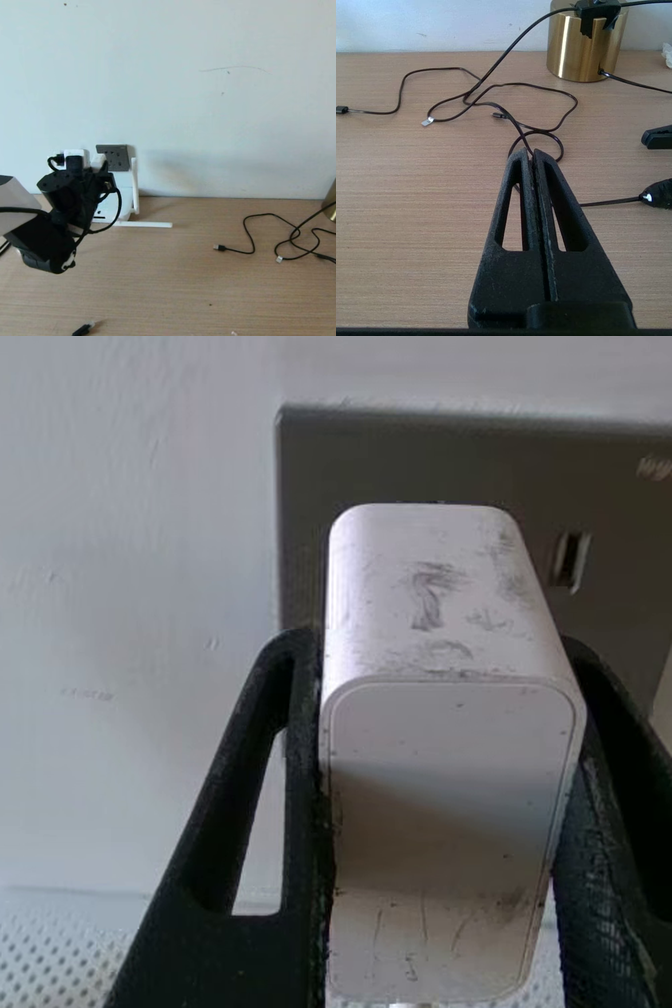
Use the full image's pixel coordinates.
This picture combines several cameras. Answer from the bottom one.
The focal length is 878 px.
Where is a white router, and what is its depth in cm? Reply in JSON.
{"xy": [7, 1003], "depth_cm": 23.9}
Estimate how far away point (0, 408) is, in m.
0.182
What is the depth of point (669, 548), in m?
0.183
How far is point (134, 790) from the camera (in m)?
0.243
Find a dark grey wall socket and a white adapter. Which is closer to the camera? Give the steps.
Dark grey wall socket: pixel (649, 536), depth ≈ 18.1 cm
White adapter: pixel (450, 735), depth ≈ 9.6 cm
Compare the depths: 9.6 < 18.1
Closer to the camera: white adapter
